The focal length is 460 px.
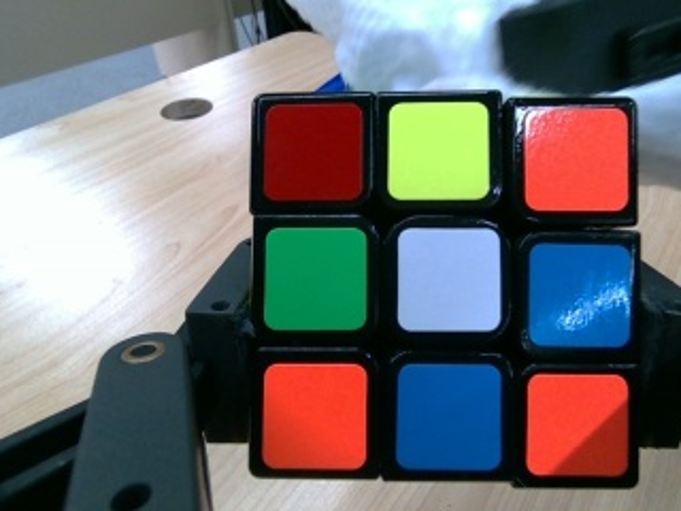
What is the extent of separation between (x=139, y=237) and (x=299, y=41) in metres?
0.399

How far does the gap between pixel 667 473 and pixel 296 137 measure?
0.211 meters

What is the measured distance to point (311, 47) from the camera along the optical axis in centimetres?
58.4

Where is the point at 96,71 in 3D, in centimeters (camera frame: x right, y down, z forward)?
(-100.0, -76.1, 197.9)

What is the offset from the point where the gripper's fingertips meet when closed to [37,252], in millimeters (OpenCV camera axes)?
(-212, -4, 200)

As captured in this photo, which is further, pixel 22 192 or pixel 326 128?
pixel 22 192

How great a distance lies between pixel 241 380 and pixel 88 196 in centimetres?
33.3

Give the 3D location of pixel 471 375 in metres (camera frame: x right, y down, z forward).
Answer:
(0.021, 0.019, 0.072)

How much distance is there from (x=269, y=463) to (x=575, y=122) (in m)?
0.072

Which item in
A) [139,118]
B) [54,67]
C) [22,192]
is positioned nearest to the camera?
[22,192]

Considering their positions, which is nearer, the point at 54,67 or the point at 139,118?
the point at 139,118

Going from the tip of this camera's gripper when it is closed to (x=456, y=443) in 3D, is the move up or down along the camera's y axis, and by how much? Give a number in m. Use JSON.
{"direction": "down", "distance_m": 0.028}

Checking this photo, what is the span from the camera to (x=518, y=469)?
7.1 centimetres

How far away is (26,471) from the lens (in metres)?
0.066

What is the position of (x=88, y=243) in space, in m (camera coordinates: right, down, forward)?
(-0.164, -0.008, 0.314)

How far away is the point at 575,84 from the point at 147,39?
6.044 ft

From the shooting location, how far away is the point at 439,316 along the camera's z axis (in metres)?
0.072

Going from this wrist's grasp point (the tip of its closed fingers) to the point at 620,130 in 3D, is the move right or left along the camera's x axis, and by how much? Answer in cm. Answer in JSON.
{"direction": "right", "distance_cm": 2.4}

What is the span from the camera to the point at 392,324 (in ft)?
0.241

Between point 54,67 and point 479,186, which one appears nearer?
point 479,186

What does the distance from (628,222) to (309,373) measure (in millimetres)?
55

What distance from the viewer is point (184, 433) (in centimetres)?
5.6

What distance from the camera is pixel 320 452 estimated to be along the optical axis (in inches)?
2.95

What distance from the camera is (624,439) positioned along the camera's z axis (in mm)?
69

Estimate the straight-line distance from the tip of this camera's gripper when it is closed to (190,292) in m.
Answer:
0.197

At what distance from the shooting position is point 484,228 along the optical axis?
71mm

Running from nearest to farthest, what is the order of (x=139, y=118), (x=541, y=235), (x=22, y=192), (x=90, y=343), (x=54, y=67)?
(x=541, y=235)
(x=90, y=343)
(x=22, y=192)
(x=139, y=118)
(x=54, y=67)
